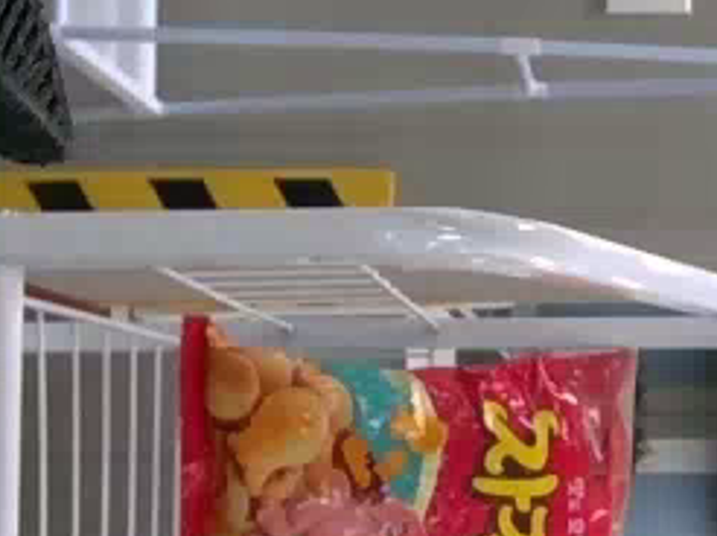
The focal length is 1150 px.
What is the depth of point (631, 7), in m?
1.612
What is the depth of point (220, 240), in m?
0.342
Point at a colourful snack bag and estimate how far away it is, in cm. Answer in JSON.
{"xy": [392, 525], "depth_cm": 50.8}
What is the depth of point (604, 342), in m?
0.583
